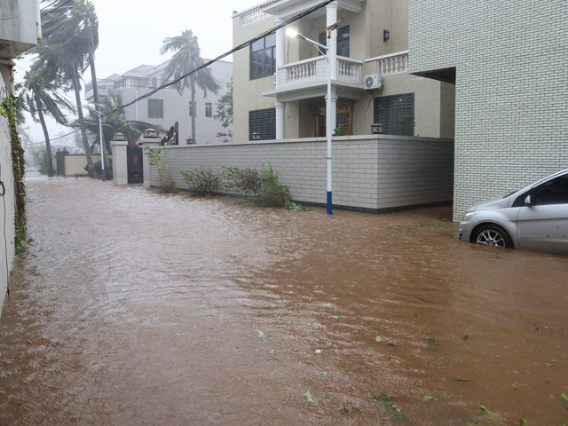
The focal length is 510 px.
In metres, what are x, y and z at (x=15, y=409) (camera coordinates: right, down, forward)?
(-1.93, 1.41, 3.69)

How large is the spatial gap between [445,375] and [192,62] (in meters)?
58.1

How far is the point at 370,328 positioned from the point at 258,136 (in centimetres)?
1724

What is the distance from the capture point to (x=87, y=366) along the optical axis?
440 centimetres

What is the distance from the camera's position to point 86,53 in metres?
50.4

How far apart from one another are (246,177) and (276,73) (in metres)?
6.43

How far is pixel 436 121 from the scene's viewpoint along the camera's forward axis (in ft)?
63.5

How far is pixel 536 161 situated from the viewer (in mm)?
11228

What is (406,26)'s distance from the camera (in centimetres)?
2140

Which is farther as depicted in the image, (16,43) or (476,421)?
(16,43)

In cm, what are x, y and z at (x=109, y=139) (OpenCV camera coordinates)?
(-1665, -699, 4900)

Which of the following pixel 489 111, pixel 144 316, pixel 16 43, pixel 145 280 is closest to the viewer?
pixel 144 316

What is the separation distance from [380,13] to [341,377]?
818 inches

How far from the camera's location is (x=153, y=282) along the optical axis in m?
7.25

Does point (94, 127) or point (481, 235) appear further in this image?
point (94, 127)

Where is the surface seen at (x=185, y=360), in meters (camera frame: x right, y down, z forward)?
(-0.87, 1.30, 4.51)

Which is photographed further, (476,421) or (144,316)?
(144,316)

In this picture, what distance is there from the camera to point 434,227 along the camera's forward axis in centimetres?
1238

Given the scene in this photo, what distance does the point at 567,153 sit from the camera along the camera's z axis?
1074cm

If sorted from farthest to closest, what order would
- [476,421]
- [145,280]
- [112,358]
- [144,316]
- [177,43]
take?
1. [177,43]
2. [145,280]
3. [144,316]
4. [112,358]
5. [476,421]

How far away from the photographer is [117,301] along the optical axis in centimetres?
634

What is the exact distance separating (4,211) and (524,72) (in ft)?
34.6

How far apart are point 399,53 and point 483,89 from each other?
8.67 m
